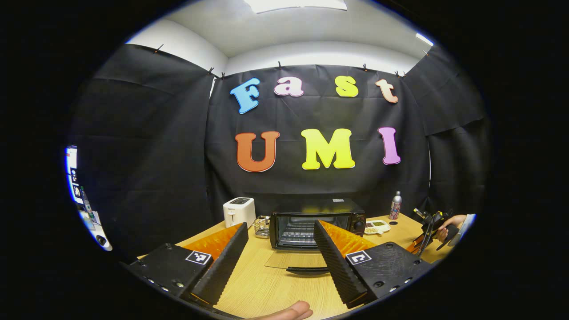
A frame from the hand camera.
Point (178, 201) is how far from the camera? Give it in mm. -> 717
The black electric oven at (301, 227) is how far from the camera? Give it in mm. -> 544
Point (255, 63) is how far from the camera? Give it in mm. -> 1064
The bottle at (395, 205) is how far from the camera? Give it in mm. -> 519
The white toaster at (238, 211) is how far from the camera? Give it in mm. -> 579
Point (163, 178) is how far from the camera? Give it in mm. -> 654
